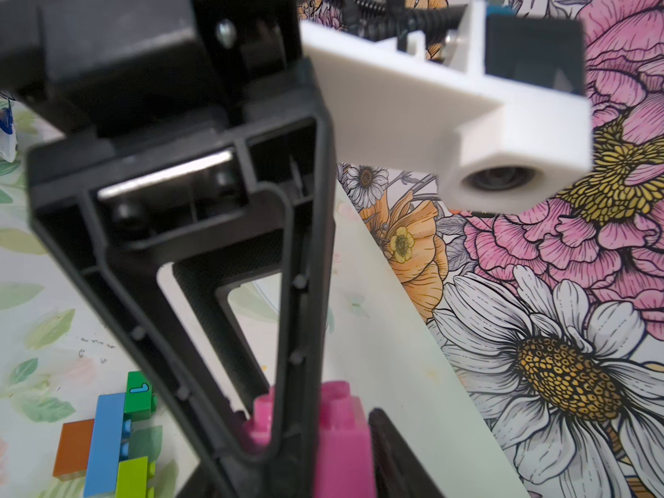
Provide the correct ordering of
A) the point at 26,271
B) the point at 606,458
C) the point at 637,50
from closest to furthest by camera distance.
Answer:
the point at 26,271 < the point at 637,50 < the point at 606,458

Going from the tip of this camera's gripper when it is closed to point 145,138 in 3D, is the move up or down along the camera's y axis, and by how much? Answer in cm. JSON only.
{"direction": "up", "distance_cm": 7.5}

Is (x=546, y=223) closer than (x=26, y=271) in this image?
No

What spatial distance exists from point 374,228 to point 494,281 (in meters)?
0.246

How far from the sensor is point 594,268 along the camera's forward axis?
35.4 centimetres

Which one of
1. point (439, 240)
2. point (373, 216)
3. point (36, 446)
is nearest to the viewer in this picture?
point (36, 446)

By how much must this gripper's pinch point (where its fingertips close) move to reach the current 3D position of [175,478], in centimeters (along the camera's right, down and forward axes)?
(-12.7, 13.0, 12.9)

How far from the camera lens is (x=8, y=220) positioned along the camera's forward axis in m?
0.281

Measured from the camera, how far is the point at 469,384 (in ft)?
1.532

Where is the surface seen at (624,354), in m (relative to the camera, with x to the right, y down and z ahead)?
(0.323, 0.110, 0.336)

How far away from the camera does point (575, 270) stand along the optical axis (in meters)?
0.366

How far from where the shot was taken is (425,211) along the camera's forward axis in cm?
52.0

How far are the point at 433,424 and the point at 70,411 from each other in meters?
0.406

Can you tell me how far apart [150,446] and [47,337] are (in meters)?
0.137

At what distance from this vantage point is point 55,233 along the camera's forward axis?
0.053 m

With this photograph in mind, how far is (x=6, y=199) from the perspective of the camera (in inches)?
11.60

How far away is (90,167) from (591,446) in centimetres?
53.1

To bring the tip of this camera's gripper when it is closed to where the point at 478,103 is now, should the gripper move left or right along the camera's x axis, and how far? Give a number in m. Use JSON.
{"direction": "right", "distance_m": 0.047}

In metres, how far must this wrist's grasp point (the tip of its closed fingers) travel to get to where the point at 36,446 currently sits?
0.261

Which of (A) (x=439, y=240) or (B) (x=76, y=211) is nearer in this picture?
(B) (x=76, y=211)

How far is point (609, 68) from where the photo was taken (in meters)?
0.336

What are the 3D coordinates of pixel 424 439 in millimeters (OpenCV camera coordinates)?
(116, 228, 360)

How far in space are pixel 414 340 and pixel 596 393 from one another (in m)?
0.212

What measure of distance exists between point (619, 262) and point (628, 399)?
0.142 m

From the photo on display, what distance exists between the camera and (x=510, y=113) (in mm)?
79

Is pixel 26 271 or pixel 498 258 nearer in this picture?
pixel 26 271

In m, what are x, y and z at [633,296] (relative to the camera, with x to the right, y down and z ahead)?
(0.324, 0.049, 0.331)
